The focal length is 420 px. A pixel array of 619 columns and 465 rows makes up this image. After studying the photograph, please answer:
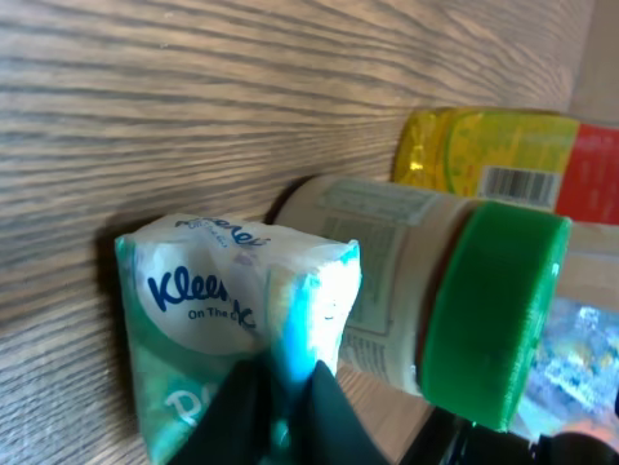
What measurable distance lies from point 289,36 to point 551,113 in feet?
0.455

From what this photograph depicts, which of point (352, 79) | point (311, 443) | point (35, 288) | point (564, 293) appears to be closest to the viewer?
point (311, 443)

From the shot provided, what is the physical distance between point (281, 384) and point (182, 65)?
0.268ft

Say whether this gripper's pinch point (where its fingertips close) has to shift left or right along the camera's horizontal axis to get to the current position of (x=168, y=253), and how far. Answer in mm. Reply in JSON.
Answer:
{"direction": "left", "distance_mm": 22}

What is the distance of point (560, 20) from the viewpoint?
1.732 feet

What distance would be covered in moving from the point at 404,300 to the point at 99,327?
81 mm

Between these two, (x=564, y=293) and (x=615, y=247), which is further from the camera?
(x=564, y=293)

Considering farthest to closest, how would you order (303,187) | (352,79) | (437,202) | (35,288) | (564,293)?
(564,293)
(352,79)
(303,187)
(437,202)
(35,288)

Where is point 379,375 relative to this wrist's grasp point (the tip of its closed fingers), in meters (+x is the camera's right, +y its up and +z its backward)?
(0.031, -0.011, -0.039)

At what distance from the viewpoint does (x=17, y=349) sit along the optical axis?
0.283 feet

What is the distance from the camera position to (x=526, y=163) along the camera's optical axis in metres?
0.196

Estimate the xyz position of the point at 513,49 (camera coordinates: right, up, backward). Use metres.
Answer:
(0.176, 0.158, -0.378)

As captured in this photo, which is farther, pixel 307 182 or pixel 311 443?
pixel 307 182

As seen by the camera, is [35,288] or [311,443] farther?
[35,288]

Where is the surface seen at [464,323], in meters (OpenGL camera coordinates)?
(0.039, -0.023, -0.110)

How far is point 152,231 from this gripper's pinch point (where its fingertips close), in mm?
44

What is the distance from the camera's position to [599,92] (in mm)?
799

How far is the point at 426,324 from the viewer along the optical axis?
11.6 centimetres

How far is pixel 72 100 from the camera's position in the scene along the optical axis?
0.085 m

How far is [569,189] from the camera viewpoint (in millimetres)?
187

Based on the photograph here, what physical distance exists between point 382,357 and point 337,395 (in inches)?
2.23

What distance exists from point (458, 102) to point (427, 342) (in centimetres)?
22.0

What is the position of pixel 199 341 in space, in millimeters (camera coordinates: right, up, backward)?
(-25, -24, -91)

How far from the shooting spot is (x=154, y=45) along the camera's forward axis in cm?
9.8

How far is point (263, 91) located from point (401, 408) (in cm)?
30.3

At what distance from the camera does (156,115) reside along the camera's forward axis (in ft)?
0.336

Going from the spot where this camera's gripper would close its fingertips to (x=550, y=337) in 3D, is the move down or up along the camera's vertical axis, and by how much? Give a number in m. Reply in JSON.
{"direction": "down", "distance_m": 0.192}
